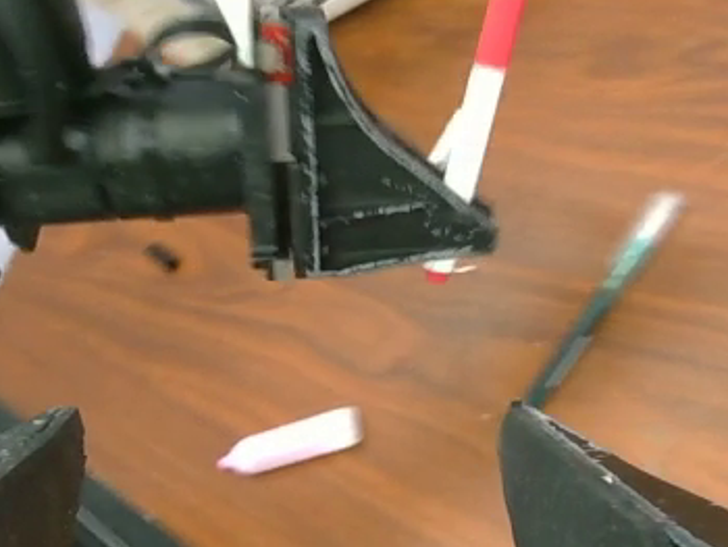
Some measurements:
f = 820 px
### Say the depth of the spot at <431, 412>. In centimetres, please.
That's 45.5 cm.

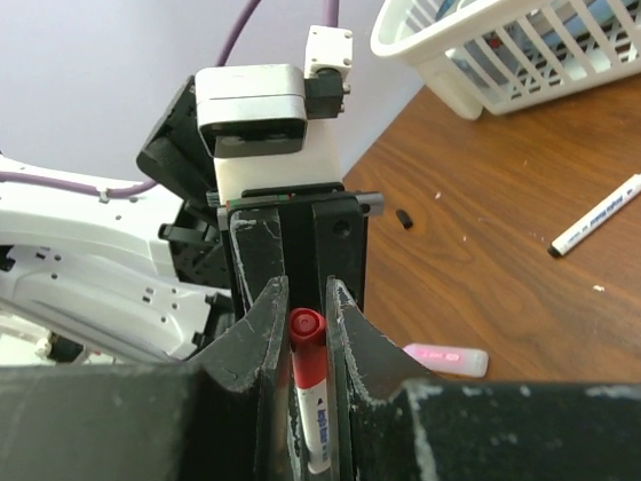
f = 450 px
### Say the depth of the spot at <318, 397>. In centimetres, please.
That's 16.4 cm.

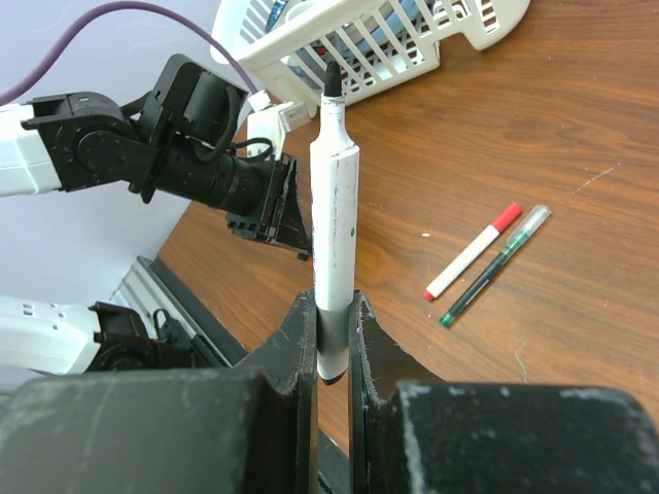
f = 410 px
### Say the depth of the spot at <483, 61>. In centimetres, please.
That's 47.7 cm.

